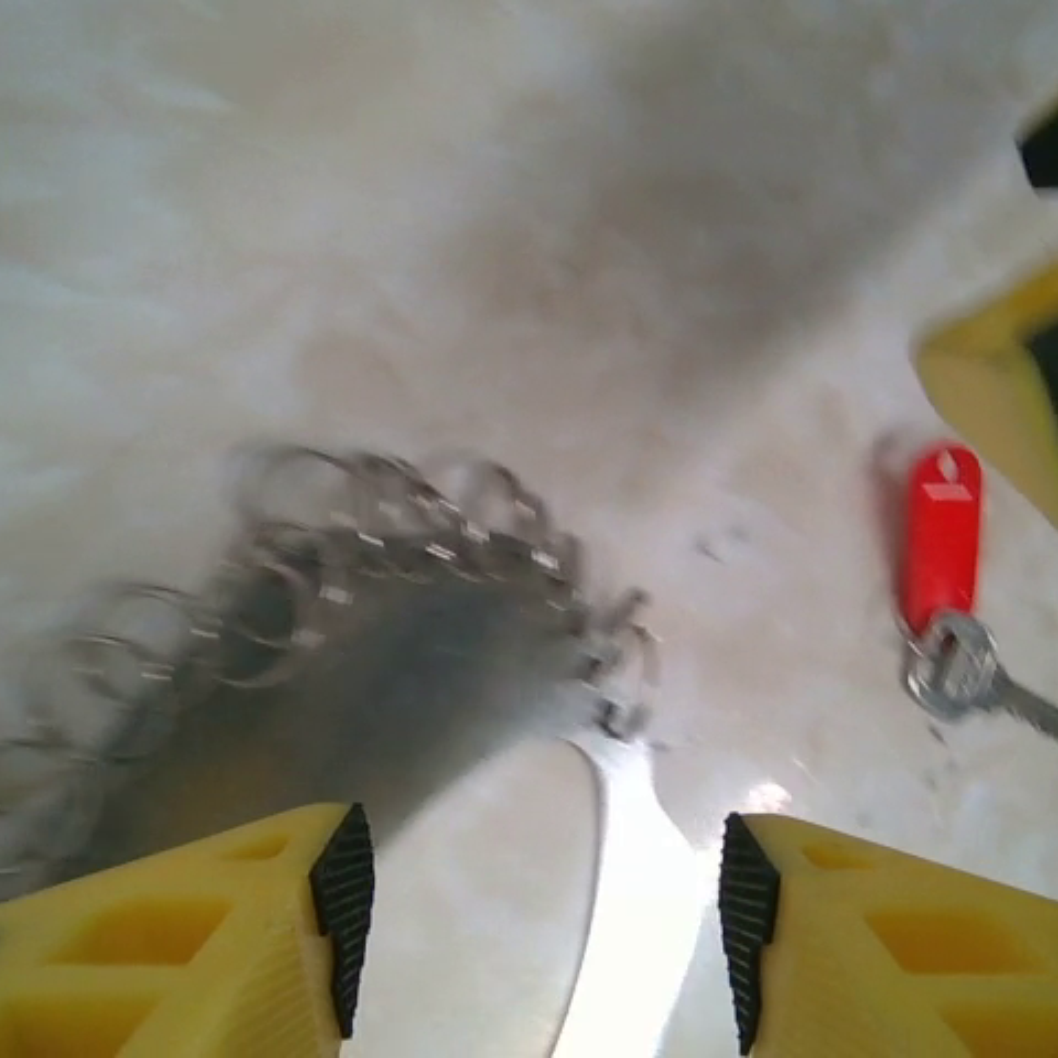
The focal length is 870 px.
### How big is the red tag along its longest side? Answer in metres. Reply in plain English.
Maybe 0.041 metres.

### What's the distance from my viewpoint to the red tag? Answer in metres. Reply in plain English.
It's 0.208 metres away.

